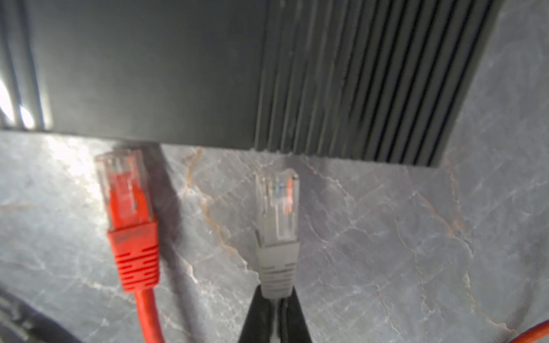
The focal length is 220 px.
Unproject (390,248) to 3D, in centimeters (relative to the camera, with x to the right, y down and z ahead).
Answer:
(5.6, 3.4, 10.9)

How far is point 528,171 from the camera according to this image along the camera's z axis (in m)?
0.107

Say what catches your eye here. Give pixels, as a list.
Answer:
- grey plug (277,216)

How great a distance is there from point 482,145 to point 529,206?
0.054 meters

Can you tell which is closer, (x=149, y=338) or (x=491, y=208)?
(x=149, y=338)

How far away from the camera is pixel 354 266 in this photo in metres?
0.109

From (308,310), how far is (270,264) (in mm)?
59

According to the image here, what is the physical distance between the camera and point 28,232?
7.5cm

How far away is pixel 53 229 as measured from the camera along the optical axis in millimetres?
76

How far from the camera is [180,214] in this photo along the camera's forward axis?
82 mm

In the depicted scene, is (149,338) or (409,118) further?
(149,338)

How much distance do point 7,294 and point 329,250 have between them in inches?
4.91

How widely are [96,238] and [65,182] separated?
2.1 cm

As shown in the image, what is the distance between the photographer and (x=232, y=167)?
3.13 inches

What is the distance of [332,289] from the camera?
11.2cm

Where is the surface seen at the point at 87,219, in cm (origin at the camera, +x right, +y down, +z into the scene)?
(-6.5, 1.6, 7.7)

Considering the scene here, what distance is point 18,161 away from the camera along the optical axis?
0.218 ft
